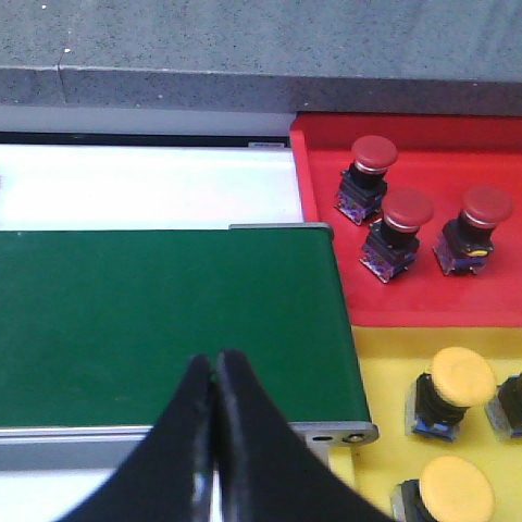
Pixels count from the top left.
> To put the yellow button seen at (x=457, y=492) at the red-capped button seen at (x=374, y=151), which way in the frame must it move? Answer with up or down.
Up.
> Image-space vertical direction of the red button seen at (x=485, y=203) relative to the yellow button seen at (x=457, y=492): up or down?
Up.
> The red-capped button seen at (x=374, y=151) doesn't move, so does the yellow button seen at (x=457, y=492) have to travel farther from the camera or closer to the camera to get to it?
Farther.
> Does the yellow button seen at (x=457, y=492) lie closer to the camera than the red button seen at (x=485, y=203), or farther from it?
Closer.
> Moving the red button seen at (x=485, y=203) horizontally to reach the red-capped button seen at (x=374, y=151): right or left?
Left.
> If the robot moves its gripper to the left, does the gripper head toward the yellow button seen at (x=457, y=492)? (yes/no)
No.
